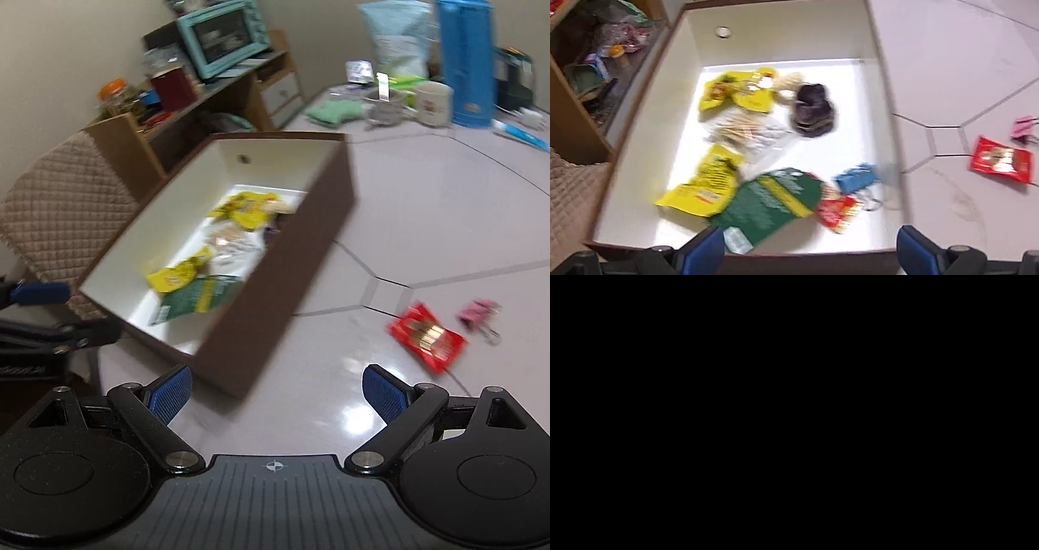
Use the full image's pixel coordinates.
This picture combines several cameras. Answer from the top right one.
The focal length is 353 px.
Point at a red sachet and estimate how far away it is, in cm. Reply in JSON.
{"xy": [840, 212], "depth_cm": 35.0}
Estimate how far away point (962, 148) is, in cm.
40.1
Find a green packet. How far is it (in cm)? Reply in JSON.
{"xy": [769, 207], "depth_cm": 32.1}
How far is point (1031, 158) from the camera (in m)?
0.366
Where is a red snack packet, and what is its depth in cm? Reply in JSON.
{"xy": [1002, 160], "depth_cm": 37.0}
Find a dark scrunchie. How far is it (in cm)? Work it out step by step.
Location: (812, 114)
Opposite edges: (812, 83), (812, 137)
Apparent size = 137 − 83 = 54 px
Actual size ≈ 6.5 cm
Distance from the camera = focal length × actual size ÷ apparent size = 353 × 6.5 ÷ 54 = 42.5 cm
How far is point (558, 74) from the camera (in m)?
0.661
